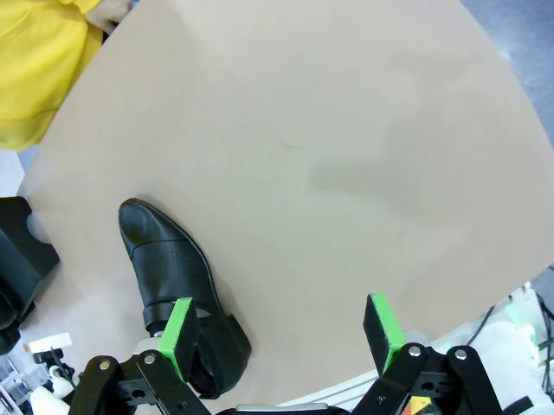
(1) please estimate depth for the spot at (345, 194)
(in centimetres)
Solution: approximately 33.4 centimetres
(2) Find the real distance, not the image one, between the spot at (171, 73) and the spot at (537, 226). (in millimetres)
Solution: approximately 481 millimetres
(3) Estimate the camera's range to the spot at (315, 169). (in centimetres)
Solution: approximately 33.6 centimetres
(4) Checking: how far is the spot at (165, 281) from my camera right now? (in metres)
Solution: approximately 0.353 metres
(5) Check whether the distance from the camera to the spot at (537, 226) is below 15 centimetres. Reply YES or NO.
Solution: NO
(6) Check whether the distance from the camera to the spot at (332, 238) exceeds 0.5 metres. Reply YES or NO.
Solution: NO
